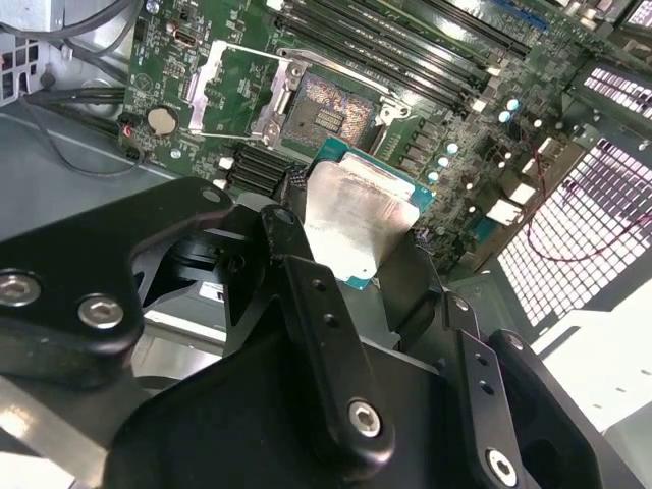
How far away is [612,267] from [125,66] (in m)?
0.34

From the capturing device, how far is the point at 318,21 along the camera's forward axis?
0.26 meters

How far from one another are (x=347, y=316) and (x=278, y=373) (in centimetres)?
1.8

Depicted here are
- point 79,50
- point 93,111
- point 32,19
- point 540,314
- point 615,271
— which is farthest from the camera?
point 93,111

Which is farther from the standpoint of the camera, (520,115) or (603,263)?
(520,115)

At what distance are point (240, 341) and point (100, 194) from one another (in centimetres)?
22.8

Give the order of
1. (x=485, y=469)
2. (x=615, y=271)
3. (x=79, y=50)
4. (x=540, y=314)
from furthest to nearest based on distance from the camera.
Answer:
1. (x=79, y=50)
2. (x=540, y=314)
3. (x=615, y=271)
4. (x=485, y=469)

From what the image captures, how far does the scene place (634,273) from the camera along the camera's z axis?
0.684 feet

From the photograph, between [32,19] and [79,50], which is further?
[79,50]

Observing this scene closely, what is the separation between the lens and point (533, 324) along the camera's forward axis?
264mm

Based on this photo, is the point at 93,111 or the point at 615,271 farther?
the point at 93,111

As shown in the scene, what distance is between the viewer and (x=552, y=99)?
285 millimetres

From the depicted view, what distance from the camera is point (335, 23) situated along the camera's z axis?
0.850 ft

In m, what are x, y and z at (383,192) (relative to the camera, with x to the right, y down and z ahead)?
(0.021, -0.018, 0.142)

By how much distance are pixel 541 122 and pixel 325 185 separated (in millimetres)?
230

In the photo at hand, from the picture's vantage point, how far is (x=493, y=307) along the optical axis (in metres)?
0.29

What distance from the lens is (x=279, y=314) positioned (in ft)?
0.28

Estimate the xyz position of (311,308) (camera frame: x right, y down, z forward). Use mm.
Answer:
(-2, 13, 78)

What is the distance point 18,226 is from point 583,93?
356 mm

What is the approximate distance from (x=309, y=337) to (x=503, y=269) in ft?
0.91

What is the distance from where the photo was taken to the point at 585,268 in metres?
0.24

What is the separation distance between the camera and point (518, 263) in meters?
0.30

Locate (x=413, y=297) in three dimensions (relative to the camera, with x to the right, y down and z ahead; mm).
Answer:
(28, 18, 129)
